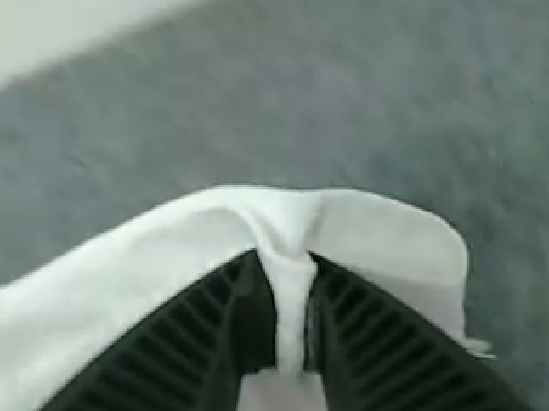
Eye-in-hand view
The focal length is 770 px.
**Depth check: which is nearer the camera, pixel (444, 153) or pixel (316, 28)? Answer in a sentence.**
That's pixel (444, 153).

